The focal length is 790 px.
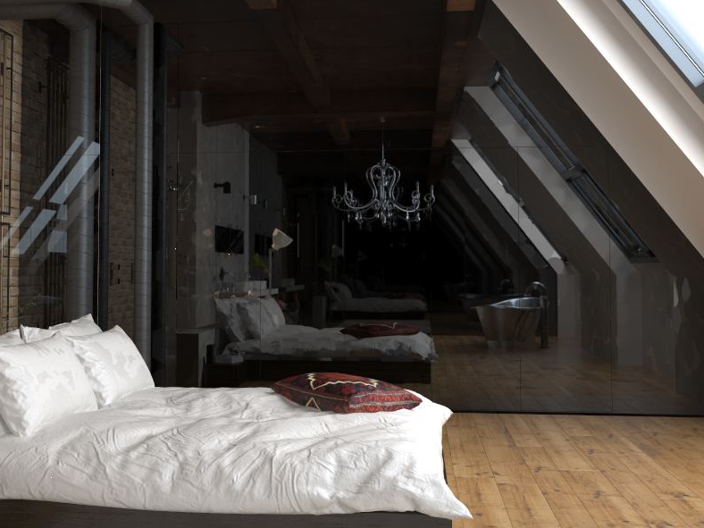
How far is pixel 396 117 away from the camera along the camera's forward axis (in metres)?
6.11

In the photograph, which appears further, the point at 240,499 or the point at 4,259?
the point at 4,259

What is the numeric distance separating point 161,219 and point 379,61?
83.7 inches

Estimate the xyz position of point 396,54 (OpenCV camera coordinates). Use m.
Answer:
(0.34, -1.62, 6.11)

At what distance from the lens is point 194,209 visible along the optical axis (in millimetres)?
6236

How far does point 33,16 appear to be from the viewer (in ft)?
14.5

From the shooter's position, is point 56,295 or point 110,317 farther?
point 110,317

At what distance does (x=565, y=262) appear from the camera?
6.00 metres

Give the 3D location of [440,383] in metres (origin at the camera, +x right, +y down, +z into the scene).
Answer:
(0.67, 0.91, 6.07)

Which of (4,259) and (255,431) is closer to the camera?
(255,431)

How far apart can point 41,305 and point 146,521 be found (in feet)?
6.67

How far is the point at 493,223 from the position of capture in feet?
19.8

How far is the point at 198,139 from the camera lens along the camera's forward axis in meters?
6.24

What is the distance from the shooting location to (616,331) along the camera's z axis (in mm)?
5969

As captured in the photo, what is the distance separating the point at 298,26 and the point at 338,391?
345cm

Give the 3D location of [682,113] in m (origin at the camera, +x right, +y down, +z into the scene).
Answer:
(2.01, -0.92, 4.87)

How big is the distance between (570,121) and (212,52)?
2.84 m

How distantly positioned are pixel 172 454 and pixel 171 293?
3317 millimetres

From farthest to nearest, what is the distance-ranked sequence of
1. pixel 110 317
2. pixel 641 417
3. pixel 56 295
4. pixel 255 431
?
pixel 110 317, pixel 641 417, pixel 56 295, pixel 255 431

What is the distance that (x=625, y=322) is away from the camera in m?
5.96

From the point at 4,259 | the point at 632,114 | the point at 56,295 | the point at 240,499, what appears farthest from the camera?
the point at 632,114

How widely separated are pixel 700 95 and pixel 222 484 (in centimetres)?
350

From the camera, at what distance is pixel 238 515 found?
116 inches
